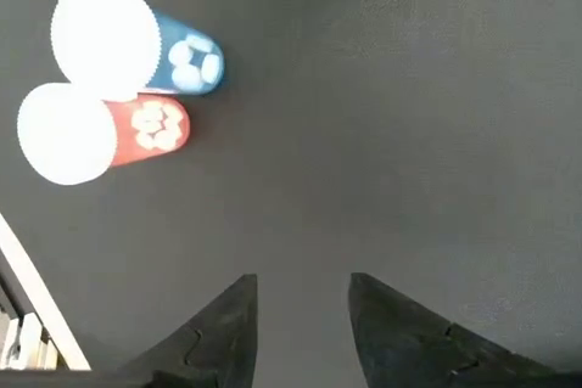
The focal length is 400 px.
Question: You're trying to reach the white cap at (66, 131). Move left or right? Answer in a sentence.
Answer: Relative to the gripper, the white cap at (66, 131) is on the left.

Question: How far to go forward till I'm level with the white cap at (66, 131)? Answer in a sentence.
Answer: The fingertips would draw even with the white cap at (66, 131) after a forward move of 0.011 m.

